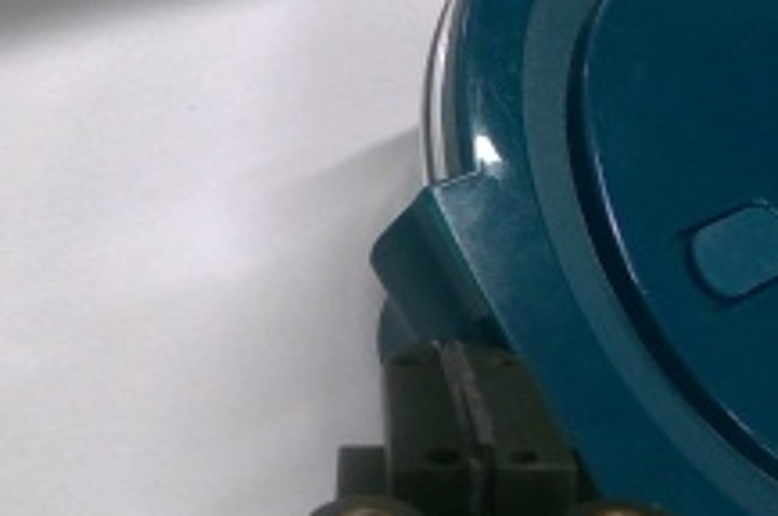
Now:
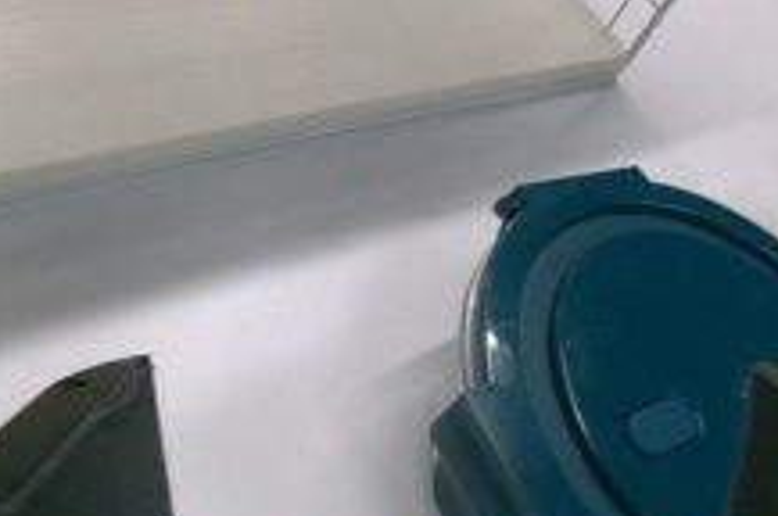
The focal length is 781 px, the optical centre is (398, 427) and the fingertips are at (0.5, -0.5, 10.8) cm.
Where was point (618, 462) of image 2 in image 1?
[674, 309]
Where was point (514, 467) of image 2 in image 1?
[506, 312]
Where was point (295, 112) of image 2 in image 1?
out of view
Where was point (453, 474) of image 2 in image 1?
[405, 320]
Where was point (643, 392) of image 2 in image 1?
[715, 197]
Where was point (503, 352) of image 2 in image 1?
[496, 125]
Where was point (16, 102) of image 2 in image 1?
out of view
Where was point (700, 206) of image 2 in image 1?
out of view
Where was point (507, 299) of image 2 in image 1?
[503, 34]
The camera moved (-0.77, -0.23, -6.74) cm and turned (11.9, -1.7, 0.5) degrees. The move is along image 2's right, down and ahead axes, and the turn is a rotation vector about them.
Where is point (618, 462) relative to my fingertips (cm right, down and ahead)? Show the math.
Match in image 1: (674, 309)
Lens distortion: small
Corrected for the turn = (674, 309) rotated by (-11.9, 1.7, -0.5) degrees = (697, 469)
Shift in x = 697 - 618 = 79 px
Pixels from centre = 697 - 398 = 299 px
Depth = (focal length * move right - pixels from centre * move ahead) / shift = (781 * (-0.77) - 299 * (-6.74)) / 79 = (-601.37 - (-2015.26)) / 79 = 1413.89 / 79 = 17.9 cm
Right of the camera = (x - centre x) * depth / focal length = (618 - 398) * 17.9 / 781 = 5.0 cm
Down from the camera = (y - centre y) * depth / focal length = (462 - 427) * 17.9 / 781 = 0.8 cm
Offset = (right, down, depth) - fingertips = (5.0, 0.8, 17.9) - (0.5, -0.5, 10.8) = (4.5, 1.3, 7.1) cm
If I closed now, would that point be between the fingertips? no
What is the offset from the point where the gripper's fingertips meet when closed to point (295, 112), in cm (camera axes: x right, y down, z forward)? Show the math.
Match in image 1: out of view, so can't triangulate
Estimated depth: about 27.1 cm
Right of the camera = (x - centre x) * depth / focal length = (295 - 398) * 27.1 / 781 = -3.6 cm
Down from the camera = (y - centre y) * depth / focal length = (112 - 427) * 27.1 / 781 = -10.9 cm
Offset = (right, down, depth) - fingertips = (-3.6, -10.9, 27.1) - (0.5, -0.5, 10.8) = (-4.1, -10.4, 16.3) cm
If I closed now, would that point be between the fingertips? no
